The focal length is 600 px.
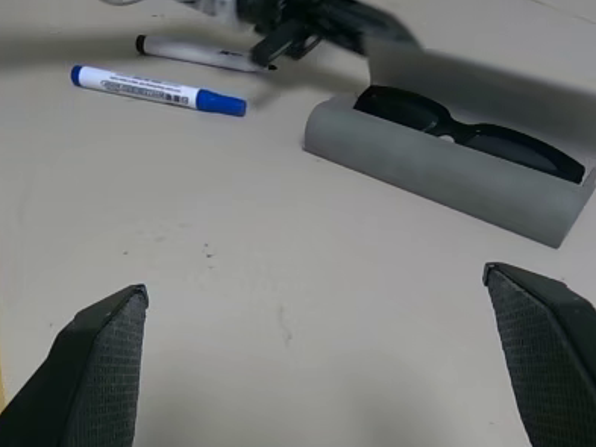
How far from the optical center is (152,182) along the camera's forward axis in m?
0.33

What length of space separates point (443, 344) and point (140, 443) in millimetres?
125

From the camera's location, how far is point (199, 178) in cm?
33.2

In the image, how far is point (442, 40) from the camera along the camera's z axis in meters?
0.56

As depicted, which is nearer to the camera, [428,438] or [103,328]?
[103,328]

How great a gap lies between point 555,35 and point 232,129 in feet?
1.22

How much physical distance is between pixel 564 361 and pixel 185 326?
170 millimetres

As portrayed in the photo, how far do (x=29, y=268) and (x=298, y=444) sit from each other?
0.475ft

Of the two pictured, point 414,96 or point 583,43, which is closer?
point 414,96

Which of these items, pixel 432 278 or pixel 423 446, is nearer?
pixel 423 446

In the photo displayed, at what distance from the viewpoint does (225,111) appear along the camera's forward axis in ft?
1.31

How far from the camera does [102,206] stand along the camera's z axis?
30.2 centimetres

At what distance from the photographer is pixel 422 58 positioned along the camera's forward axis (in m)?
0.37

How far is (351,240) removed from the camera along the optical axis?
29.7cm

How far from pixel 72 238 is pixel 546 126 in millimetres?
271

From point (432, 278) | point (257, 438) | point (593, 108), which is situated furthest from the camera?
point (593, 108)

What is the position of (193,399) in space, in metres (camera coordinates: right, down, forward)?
(-0.038, 0.063, 0.209)

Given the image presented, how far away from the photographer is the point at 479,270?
28.3 centimetres

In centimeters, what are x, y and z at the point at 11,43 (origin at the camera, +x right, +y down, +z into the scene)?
(-22.9, -14.4, 47.6)

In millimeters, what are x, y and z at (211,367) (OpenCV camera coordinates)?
(-33, 55, 222)

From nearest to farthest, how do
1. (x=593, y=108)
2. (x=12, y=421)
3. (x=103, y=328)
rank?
(x=12, y=421) → (x=103, y=328) → (x=593, y=108)

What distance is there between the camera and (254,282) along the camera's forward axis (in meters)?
0.27

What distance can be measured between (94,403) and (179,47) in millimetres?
416
